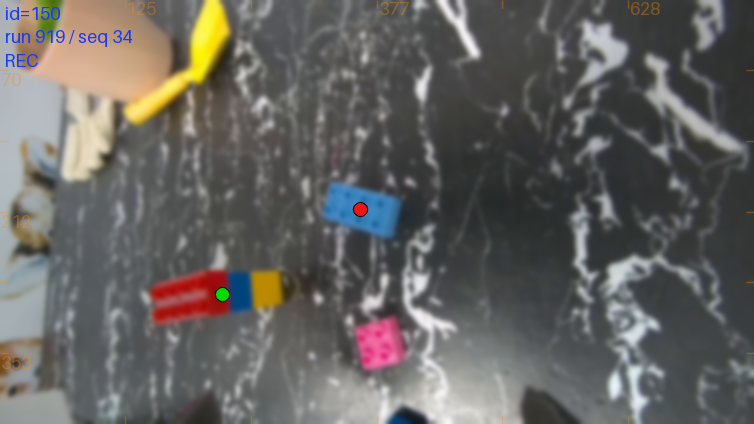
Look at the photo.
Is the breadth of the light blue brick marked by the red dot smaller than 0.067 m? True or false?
True

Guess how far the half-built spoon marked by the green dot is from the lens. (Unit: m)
0.24

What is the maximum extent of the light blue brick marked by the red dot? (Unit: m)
0.07

